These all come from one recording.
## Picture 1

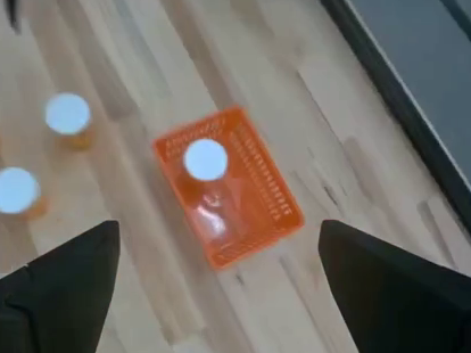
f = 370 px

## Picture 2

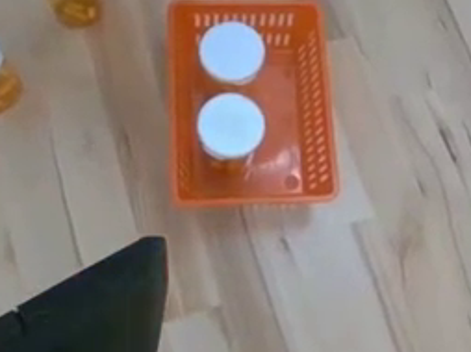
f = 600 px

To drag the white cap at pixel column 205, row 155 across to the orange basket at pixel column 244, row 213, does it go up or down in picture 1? down
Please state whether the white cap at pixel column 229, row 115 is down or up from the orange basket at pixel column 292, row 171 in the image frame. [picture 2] up
